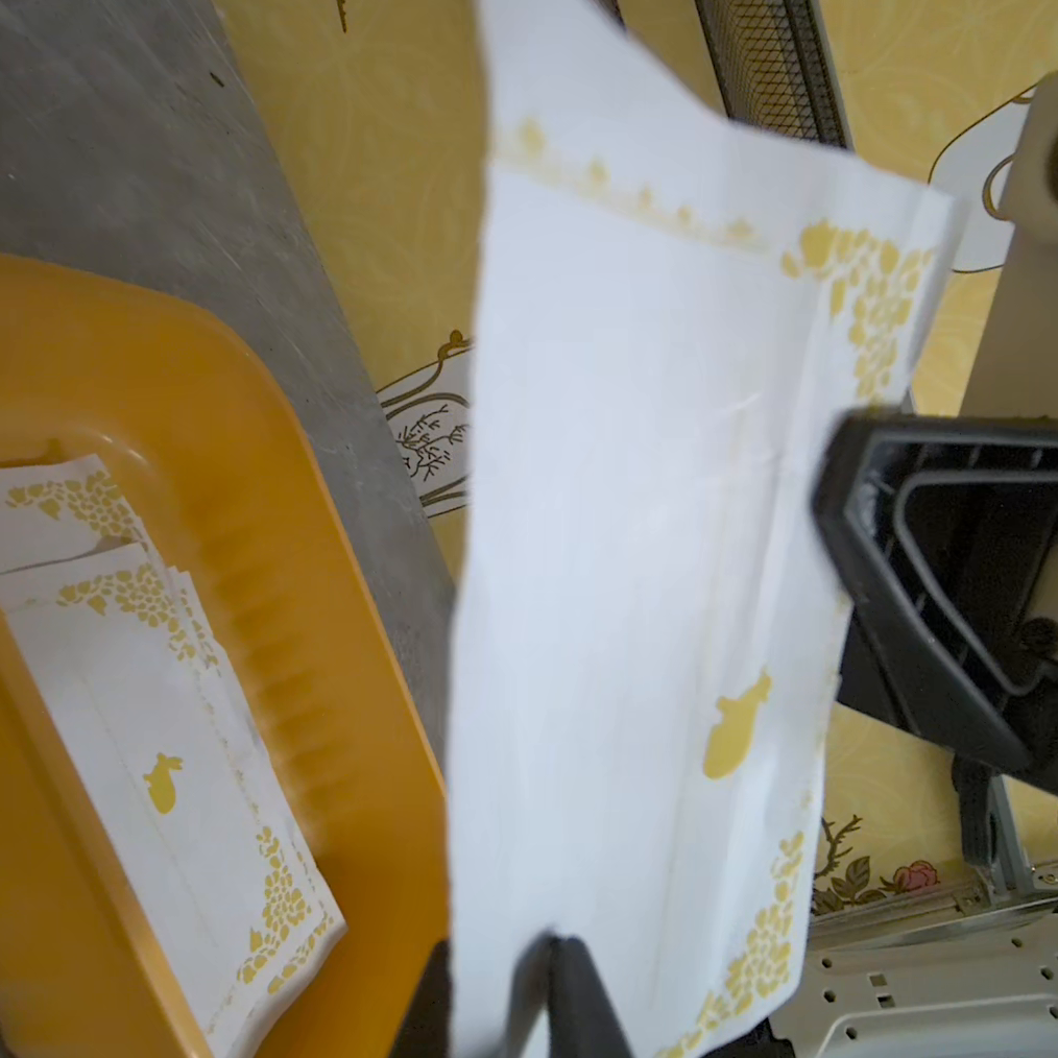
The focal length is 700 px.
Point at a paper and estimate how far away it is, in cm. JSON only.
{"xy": [109, 620], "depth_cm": 22.0}
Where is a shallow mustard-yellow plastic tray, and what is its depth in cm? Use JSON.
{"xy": [25, 359], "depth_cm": 19.5}
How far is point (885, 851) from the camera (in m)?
0.720
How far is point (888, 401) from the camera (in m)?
0.112
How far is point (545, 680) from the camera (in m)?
0.074
